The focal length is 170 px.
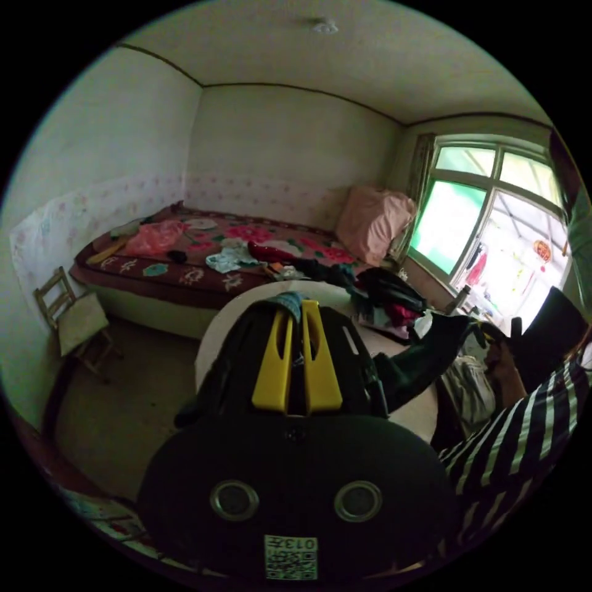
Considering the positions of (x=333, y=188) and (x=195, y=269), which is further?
(x=333, y=188)

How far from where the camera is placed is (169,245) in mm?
1455

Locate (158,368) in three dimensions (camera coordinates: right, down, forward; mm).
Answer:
(-1494, 723, 1413)

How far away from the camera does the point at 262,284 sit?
1.406 metres

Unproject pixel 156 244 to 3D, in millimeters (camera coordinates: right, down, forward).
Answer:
(-1409, -558, 1333)

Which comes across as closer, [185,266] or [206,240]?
[185,266]

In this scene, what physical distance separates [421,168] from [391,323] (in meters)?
2.667

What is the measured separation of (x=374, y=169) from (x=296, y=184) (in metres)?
1.629

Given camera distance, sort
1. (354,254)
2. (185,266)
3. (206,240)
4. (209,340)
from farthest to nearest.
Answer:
(354,254), (206,240), (185,266), (209,340)

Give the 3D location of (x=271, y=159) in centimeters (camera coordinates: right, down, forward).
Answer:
(-49.0, -261.9, 257.8)

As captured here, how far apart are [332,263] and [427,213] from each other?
193.1 centimetres

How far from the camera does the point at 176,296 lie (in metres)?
1.224

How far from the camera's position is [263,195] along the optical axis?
2.979m

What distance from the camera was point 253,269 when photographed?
1.545m

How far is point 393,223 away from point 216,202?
10.577 ft

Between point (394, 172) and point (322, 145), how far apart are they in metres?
1.480

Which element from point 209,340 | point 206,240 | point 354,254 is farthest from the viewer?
point 354,254

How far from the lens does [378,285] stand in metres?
1.026

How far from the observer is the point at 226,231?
223.9 cm

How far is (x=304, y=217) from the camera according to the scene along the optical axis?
332.5 cm

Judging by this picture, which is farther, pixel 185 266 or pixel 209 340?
pixel 185 266

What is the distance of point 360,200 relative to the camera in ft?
8.786

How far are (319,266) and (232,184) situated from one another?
2.617 m
